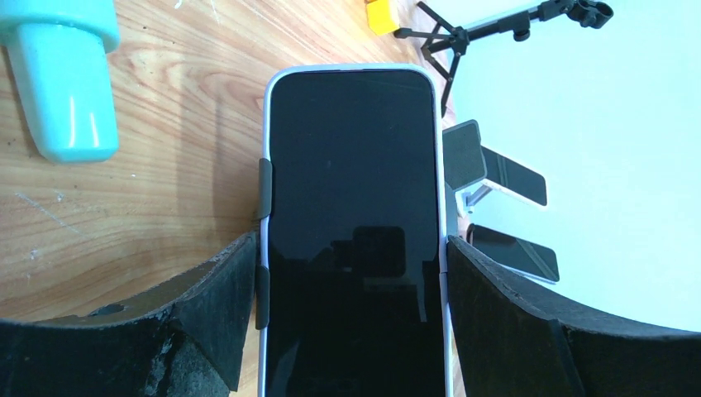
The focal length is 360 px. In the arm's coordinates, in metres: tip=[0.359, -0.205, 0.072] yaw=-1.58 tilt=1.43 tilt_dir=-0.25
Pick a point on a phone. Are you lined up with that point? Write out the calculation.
Phone: pixel (356, 332)
Going straight down, the gripper lands at: (353, 243)
Gap right in the image ≈ -0.004 m
Gap up in the image ≈ -0.035 m
Image right, in the arm's axes = (cos(yaw), sin(yaw)) = (cos(-1.58), sin(-1.58)) = (-0.009, -1.000)
Image up, in the arm's axes = (-sin(yaw), cos(yaw)) = (1.000, -0.009)
Move = gap right × image right + gap up × image up = -0.004 × (-0.009, -1.000) + (-0.035) × (1.000, -0.009) = (-0.035, 0.004) m
Goal = tip + move = (0.359, -0.205) + (-0.035, 0.004) = (0.324, -0.201) m
Length of the move = √((-0.035)² + 0.004²) = 0.035 m
Lined up (within 0.02 m)? 0.035 ≥ 0.02, so no
